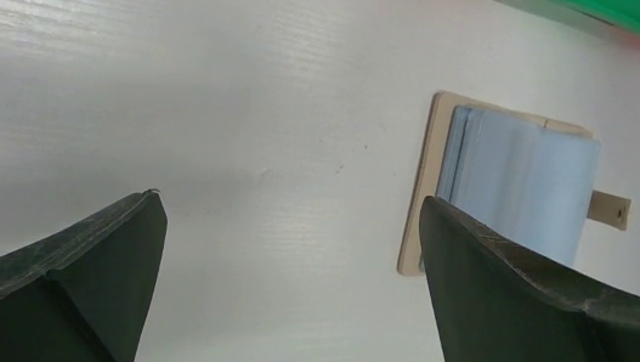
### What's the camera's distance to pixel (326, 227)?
It's 26.6 cm away.

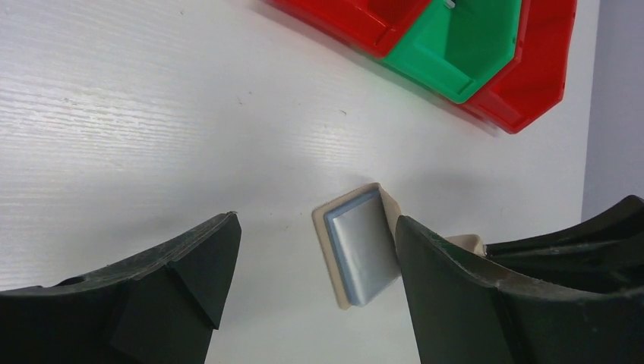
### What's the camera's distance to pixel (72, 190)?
It's 19.6 cm away.

